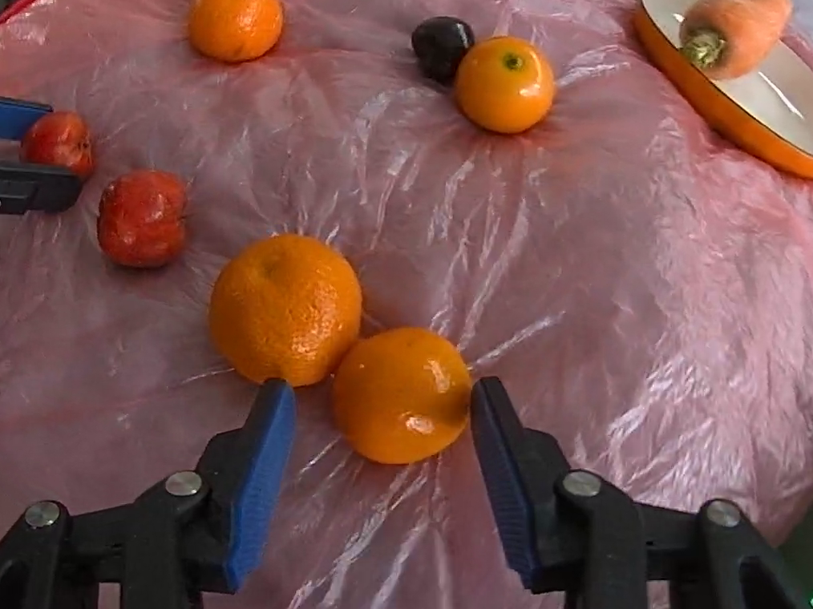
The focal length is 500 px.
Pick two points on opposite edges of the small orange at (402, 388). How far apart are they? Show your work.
Real span: about 3.5 cm
Endpoints: (402, 328), (402, 463)
Span in the image = 463 - 328 = 135 px
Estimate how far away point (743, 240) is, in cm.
15.7
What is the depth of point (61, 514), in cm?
6.3
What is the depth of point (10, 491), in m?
0.108
